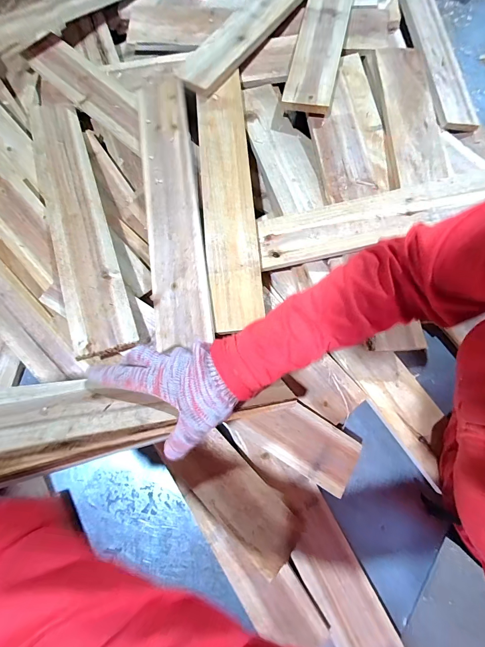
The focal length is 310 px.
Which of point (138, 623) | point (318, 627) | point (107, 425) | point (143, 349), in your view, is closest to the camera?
point (138, 623)

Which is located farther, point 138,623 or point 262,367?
point 262,367

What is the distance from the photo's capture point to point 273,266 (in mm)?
457

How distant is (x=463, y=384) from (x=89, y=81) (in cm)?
73.8

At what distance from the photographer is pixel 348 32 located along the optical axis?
0.57 metres

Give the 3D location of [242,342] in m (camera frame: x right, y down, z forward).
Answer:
(0.000, 0.019, 0.305)

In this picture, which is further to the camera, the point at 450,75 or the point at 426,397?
the point at 450,75

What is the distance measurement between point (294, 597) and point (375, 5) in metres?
0.99

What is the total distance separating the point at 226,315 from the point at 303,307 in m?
0.15

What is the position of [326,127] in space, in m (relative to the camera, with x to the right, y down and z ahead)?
(0.141, -0.327, 0.513)

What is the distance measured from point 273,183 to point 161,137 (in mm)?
197

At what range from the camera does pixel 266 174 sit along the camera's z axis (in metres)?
0.52

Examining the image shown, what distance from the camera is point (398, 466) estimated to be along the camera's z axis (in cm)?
46.7

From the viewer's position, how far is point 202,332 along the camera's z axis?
412 millimetres

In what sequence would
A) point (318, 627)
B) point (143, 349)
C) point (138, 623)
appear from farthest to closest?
point (318, 627), point (143, 349), point (138, 623)

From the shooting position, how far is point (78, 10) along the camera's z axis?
584 mm

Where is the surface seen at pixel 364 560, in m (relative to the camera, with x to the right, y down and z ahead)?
(0.173, 0.333, 0.433)

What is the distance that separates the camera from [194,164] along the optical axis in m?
0.50

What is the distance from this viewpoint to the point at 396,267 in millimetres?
279

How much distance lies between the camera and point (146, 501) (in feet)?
1.53

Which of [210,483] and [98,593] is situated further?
[210,483]

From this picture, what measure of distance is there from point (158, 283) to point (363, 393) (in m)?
0.34

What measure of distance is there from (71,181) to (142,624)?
21.77 inches
